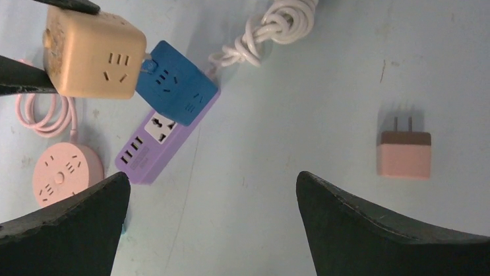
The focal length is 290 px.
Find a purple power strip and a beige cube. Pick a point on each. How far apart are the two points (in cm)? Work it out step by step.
Purple power strip: pixel (147, 153), depth ≈ 34.7 cm
Beige cube: pixel (94, 45), depth ≈ 19.2 cm
Gap across the image ≈ 7.9 cm
Depth gap = 34.7 - 19.2 = 15.5 cm
Distance = √(gap across the image² + depth gap²) = √(7.9² + 15.5²) = 17.4 cm
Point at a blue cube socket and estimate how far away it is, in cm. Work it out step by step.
Position in the image: (178, 90)
Opposite edges: (154, 108), (192, 62)
Apparent span = √((192 - 154)² + (108 - 62)²) = 60 px
True span ≈ 5.8 cm
Distance from the camera = focal length × true span / apparent span = 290 × 5.8 / 60 = 28.0 cm
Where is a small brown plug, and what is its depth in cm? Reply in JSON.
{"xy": [405, 146], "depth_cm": 26.4}
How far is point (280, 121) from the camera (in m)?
0.331
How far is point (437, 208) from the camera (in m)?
0.273
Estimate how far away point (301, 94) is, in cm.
32.8
